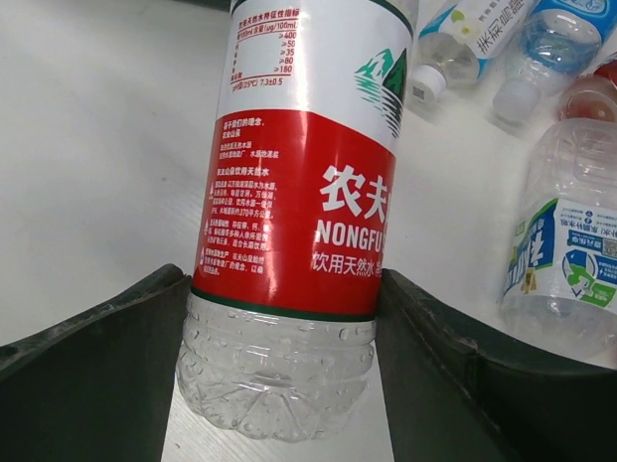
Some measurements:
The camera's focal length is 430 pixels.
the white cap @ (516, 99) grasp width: 3.1 cm
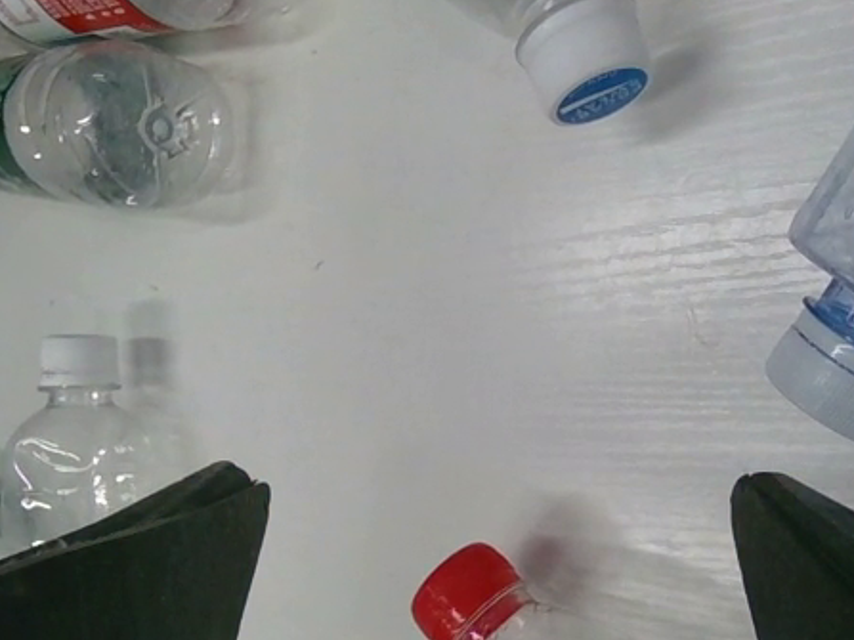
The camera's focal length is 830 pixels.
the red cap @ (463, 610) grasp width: 3.2 cm
